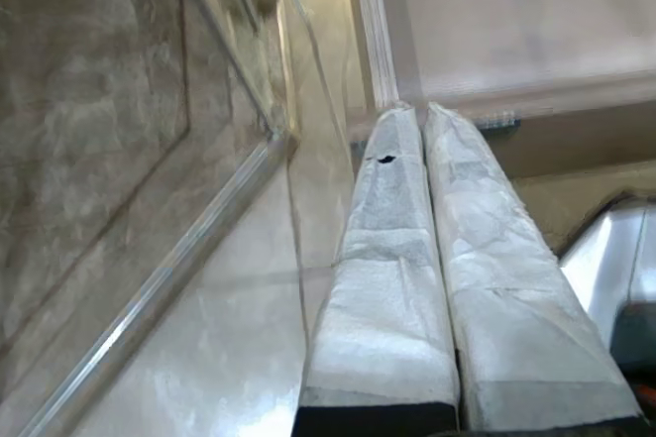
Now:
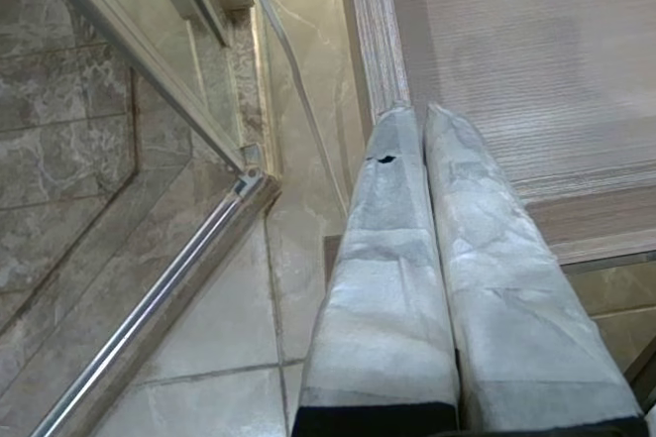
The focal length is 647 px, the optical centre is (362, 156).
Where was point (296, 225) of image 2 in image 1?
[311, 170]
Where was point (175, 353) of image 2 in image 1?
[220, 264]
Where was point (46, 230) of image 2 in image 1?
[119, 172]
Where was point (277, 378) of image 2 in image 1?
[297, 284]
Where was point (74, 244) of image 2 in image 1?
[142, 182]
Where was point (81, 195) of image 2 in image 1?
[146, 146]
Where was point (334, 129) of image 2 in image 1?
[341, 98]
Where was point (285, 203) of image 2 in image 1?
[303, 154]
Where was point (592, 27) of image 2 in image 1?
[523, 17]
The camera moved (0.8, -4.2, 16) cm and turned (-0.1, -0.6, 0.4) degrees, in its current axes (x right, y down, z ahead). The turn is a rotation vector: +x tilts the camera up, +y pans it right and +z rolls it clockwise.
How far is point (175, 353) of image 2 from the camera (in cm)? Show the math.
Same point in image 1: (220, 264)
Lens distortion: small
With the camera's turn undone = (220, 264) rotated by (0.1, 0.6, -0.4) degrees = (228, 264)
Disparity in y = 264 - 353 = -89 px
Pixels from centre = 264 - 156 = 108 px
Depth = (focal length * move down - pixels from centre * move ahead) / disparity = (647 * (-4.2) - 108 * 16) / (-89) = (-2717.4 - 1728) / (-89) = -4445.4 / (-89) = 49.9 cm
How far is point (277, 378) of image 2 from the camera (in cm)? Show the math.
Same point in image 1: (297, 284)
Lens distortion: small
With the camera's turn undone = (297, 284) rotated by (0.1, 0.6, -0.4) degrees = (305, 283)
Disparity in y = 283 - 378 = -95 px
Pixels from centre = 283 - 156 = 127 px
Depth = (focal length * move down - pixels from centre * move ahead) / disparity = (647 * (-4.2) - 127 * 16) / (-95) = (-2717.4 - 2032) / (-95) = -4749.4 / (-95) = 50.0 cm
